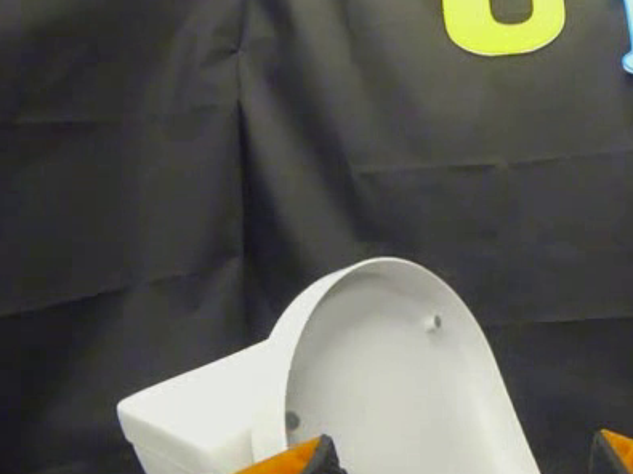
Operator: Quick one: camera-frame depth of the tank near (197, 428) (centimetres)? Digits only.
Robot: 31.1
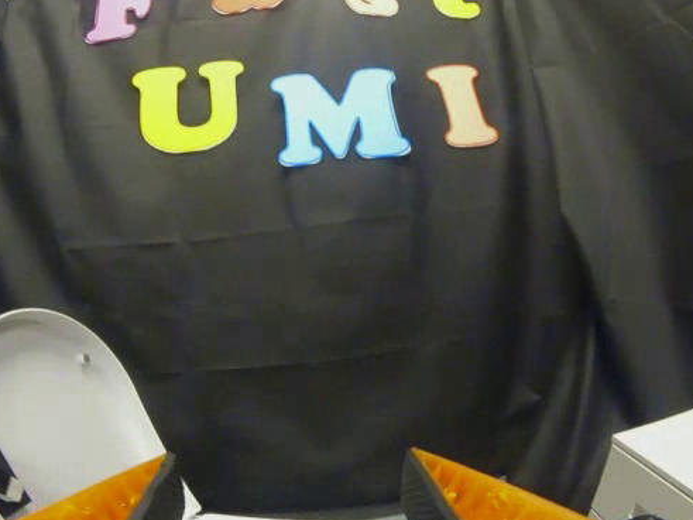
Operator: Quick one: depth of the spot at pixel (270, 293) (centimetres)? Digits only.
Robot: 122.0
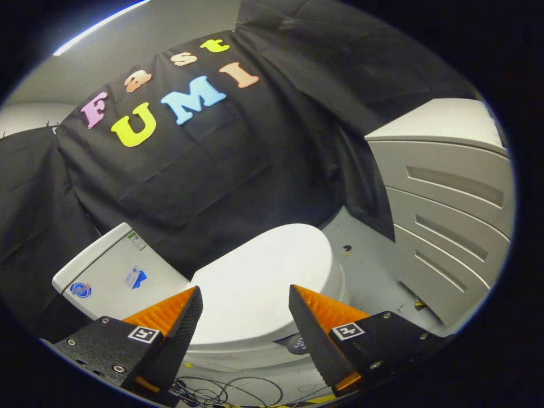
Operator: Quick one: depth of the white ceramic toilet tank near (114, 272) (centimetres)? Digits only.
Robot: 32.3
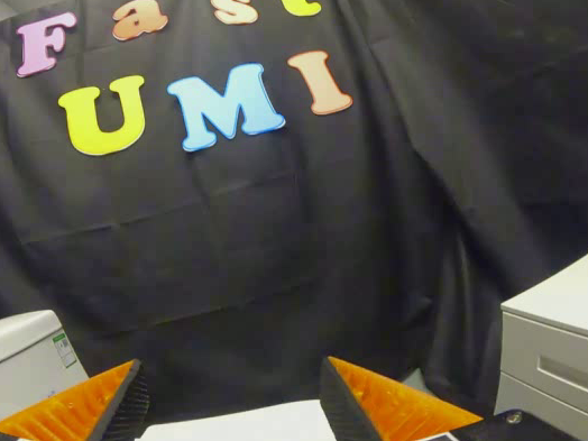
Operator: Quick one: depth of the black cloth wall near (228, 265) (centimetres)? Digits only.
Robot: 118.5
